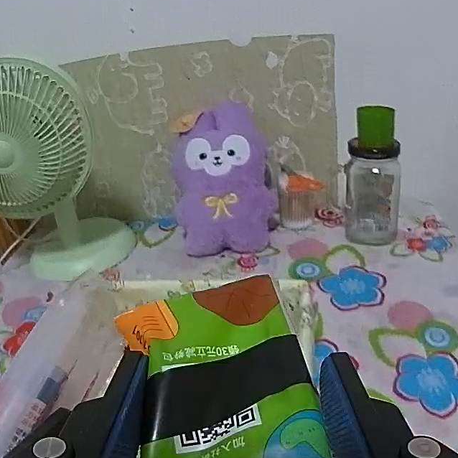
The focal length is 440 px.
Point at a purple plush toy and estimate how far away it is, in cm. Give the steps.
Pixel: (222, 184)
Endpoints: (175, 182), (266, 175)
Size in pixels = √((266 - 175)² + (182 - 175)²) = 91 px
Actual size ≈ 12.8 cm
Distance = focal length · actual size / size in pixels = 440 · 12.8 / 91 = 61.9 cm
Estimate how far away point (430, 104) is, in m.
0.632
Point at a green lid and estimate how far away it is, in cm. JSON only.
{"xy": [375, 127], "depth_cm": 52.5}
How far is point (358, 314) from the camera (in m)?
0.472
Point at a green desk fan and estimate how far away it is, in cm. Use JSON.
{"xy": [17, 162], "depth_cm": 46.6}
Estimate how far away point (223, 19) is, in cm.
58.7
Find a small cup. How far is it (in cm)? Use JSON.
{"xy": [297, 198], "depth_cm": 63.1}
